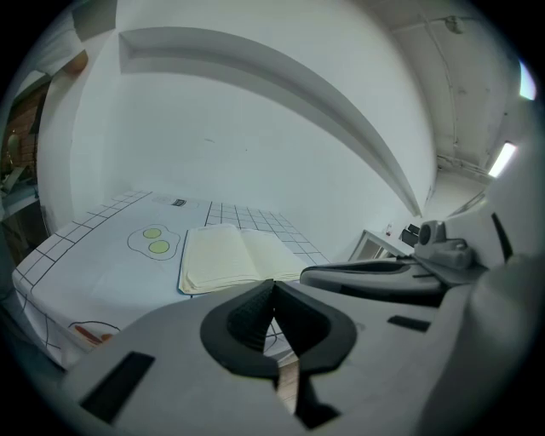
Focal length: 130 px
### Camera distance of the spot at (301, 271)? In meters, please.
0.283 meters

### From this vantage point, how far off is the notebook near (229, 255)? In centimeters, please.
28.8 centimeters

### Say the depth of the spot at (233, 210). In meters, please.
0.579 meters

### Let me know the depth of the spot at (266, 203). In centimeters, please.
71.5 centimeters

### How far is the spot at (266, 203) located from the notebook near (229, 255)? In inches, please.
18.3 inches

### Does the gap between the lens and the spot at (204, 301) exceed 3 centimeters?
yes

